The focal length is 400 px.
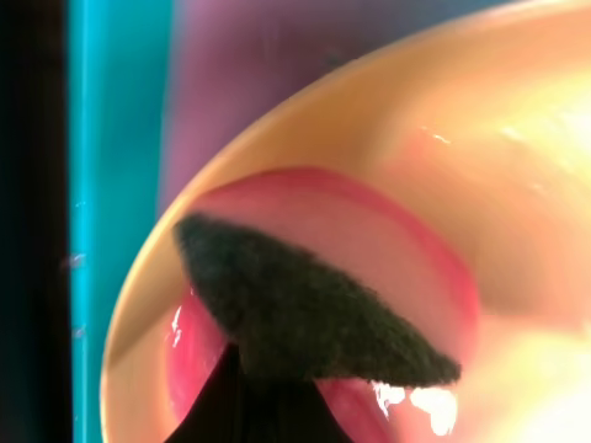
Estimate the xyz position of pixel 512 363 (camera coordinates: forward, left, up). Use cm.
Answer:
(9.4, -4.9, -3.2)

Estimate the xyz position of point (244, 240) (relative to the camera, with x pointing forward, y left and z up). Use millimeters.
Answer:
(84, 11, -4)

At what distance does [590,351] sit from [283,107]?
0.08m

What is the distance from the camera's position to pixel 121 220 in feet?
0.31

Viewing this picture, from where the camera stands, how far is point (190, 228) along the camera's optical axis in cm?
8.7

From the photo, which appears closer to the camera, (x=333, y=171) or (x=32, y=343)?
(x=333, y=171)

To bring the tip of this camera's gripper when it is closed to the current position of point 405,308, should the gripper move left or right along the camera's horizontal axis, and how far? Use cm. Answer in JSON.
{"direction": "right", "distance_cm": 3.4}

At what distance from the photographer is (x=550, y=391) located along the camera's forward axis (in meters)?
0.09

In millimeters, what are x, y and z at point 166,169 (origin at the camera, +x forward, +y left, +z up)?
(92, 30, 12)

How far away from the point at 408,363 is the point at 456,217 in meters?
0.03

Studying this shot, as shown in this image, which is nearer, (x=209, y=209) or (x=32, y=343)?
(x=209, y=209)

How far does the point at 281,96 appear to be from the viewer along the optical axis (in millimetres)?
84

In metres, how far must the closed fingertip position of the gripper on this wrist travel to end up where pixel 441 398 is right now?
0.04

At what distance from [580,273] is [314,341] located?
0.06 meters

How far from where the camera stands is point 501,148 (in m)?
0.08

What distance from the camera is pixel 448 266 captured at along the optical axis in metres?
0.09

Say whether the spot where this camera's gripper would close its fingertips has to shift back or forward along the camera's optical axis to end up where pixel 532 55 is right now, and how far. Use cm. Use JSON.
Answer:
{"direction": "back", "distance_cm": 1.9}

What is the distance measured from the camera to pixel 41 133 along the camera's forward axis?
0.319 ft

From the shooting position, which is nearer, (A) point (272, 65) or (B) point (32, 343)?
(A) point (272, 65)

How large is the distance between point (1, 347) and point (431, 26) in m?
0.14

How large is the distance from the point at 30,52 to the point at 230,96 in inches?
2.08

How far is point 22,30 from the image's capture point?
9.0 centimetres

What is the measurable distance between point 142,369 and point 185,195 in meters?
0.05

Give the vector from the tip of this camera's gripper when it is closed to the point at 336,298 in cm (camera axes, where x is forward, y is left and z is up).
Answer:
(-1.0, -1.8, 1.8)

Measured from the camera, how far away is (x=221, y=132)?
88mm
